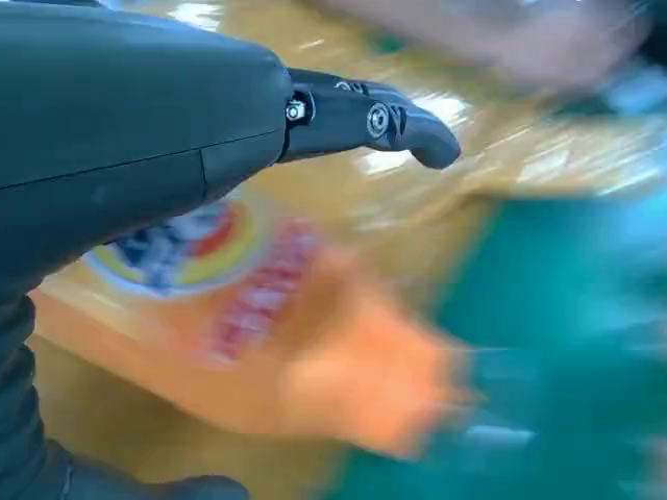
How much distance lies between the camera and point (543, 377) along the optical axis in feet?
0.87

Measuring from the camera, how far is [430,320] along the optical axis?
0.887ft

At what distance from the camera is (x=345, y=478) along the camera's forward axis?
19.0cm

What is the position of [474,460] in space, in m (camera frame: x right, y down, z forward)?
(0.068, 0.102, 0.212)

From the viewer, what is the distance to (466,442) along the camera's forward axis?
8.59 inches

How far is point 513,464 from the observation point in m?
0.22

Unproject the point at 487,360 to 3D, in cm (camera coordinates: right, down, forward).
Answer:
(9.1, 6.6, 26.2)

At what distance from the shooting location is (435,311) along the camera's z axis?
0.28 meters

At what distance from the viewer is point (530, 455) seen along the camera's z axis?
8.83 inches

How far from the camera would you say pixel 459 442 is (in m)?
0.22

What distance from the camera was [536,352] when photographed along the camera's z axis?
280mm
